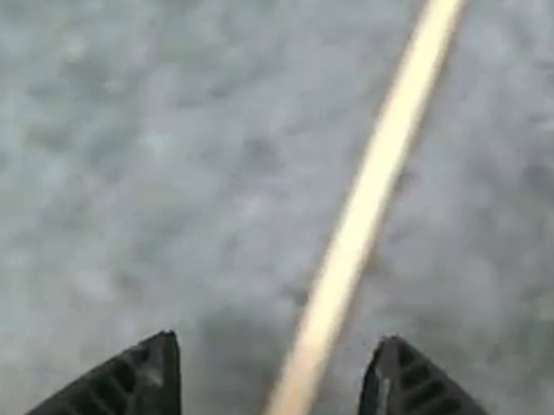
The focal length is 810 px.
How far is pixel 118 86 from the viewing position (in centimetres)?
15.2

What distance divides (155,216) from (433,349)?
0.199 ft

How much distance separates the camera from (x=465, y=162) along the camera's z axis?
16.5cm

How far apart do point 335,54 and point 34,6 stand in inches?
2.29

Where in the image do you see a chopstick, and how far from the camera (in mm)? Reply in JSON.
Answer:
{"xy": [366, 196], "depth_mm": 158}

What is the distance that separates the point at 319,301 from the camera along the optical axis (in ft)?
0.52

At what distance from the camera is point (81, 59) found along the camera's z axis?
0.15m

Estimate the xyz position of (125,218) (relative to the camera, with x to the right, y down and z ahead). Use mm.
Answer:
(-29, 2, 152)

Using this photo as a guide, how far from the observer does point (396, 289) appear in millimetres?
159

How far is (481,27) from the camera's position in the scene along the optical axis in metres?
0.17

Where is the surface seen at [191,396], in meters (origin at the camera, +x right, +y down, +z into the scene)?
(-0.016, 0.036, 0.152)

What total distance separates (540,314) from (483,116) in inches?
1.63

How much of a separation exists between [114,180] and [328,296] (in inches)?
1.84

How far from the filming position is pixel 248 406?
153 millimetres

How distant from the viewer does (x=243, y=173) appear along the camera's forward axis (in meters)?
0.16
